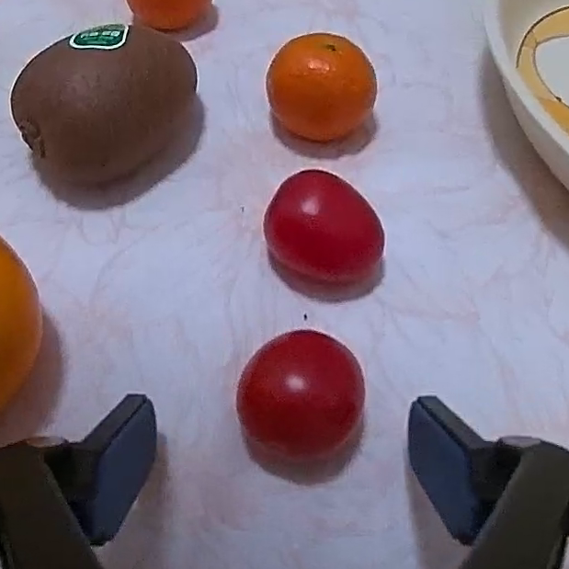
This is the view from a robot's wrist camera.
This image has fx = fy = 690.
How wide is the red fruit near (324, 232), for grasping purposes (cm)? 3.6 centimeters.
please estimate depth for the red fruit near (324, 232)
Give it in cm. 19.2 centimeters.
